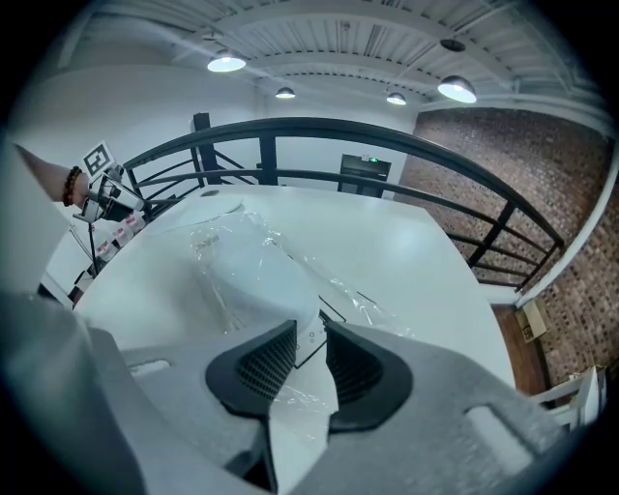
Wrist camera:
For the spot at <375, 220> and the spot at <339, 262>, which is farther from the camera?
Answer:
spot at <375, 220>
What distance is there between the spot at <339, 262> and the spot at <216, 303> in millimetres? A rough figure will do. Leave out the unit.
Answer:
181
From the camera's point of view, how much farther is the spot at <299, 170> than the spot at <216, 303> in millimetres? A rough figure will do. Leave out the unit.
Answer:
468
